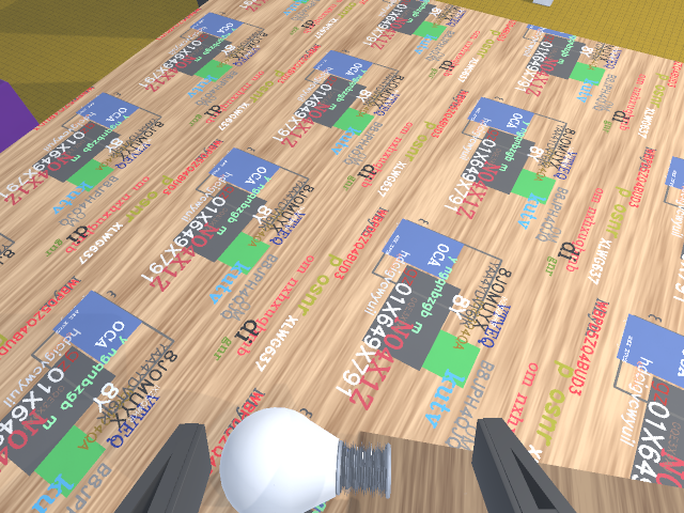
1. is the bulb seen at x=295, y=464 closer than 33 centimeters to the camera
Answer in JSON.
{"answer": true}
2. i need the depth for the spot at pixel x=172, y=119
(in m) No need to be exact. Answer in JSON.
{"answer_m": 0.42}
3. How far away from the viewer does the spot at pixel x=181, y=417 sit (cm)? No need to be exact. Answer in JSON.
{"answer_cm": 27}
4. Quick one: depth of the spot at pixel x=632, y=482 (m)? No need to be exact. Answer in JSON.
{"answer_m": 0.24}
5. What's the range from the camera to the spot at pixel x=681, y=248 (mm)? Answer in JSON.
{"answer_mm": 322}
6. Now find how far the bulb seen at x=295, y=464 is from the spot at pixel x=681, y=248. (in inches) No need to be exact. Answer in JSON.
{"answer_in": 12}
